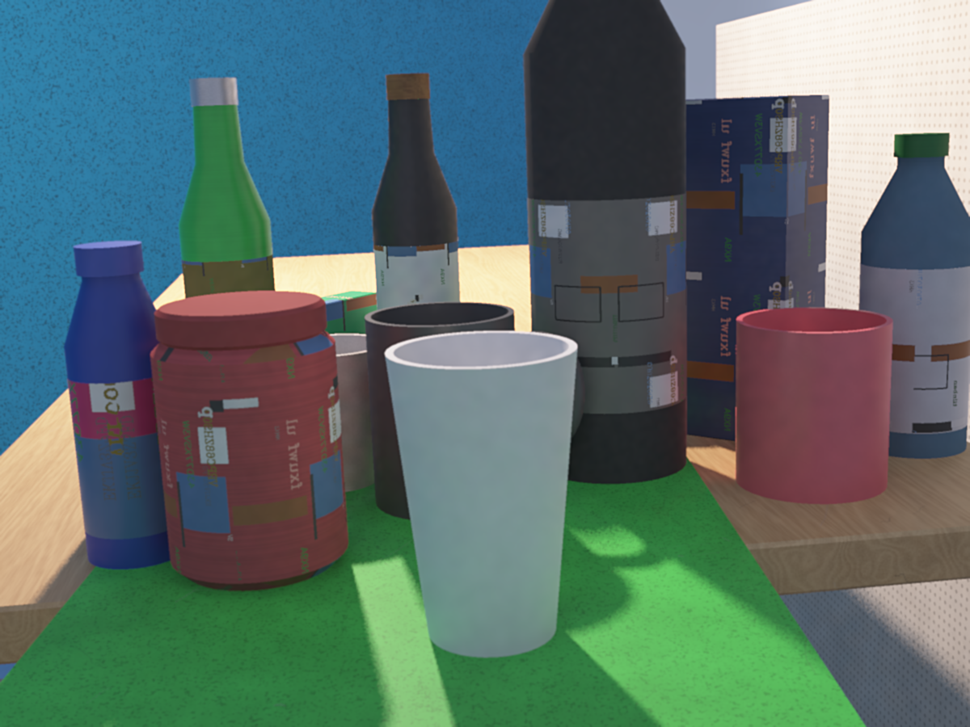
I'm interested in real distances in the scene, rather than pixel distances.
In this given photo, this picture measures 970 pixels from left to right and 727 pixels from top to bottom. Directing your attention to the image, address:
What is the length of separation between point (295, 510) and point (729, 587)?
0.19 metres

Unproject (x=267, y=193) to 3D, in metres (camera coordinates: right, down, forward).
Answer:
(-0.707, -0.552, 3.806)

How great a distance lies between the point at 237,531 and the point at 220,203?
1.031ft

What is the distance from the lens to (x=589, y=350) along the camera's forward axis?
631 millimetres

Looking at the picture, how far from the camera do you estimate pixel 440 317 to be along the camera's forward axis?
2.128ft

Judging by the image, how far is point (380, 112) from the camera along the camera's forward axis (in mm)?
4178

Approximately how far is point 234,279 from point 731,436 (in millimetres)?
332

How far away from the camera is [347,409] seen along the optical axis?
63.4 centimetres

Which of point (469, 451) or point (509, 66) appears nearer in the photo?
point (469, 451)

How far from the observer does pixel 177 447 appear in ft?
1.66

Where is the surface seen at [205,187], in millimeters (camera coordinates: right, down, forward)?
(-181, -114, 758)

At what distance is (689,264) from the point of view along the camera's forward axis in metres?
0.72

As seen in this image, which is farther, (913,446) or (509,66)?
(509,66)

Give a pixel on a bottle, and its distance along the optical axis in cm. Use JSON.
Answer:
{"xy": [921, 297], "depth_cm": 65.8}

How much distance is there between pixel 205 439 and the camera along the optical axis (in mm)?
497

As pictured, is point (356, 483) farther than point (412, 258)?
No

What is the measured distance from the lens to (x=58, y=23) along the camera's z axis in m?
3.18

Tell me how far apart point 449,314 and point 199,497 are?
0.644 ft
